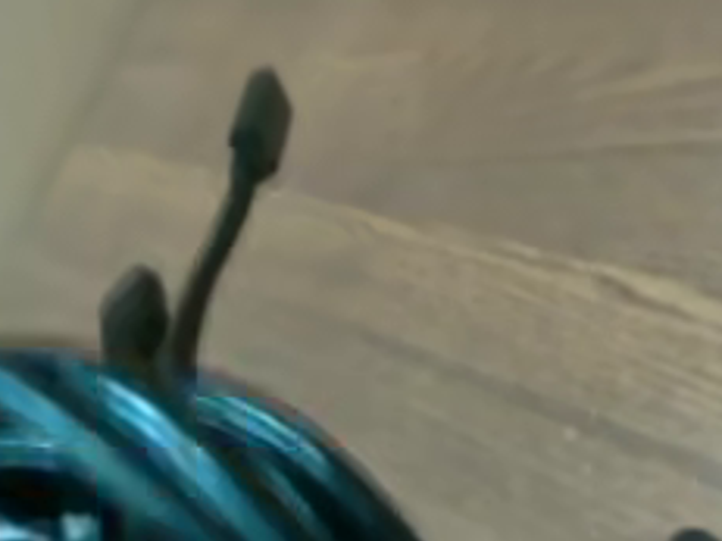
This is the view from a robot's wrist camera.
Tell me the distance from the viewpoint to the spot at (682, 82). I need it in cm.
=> 52.6
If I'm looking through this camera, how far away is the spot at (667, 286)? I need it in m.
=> 0.482
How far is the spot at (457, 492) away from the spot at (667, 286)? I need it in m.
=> 0.147
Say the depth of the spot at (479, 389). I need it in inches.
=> 21.2
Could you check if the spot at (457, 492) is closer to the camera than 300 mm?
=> No
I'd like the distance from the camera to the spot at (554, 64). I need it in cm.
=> 59.8
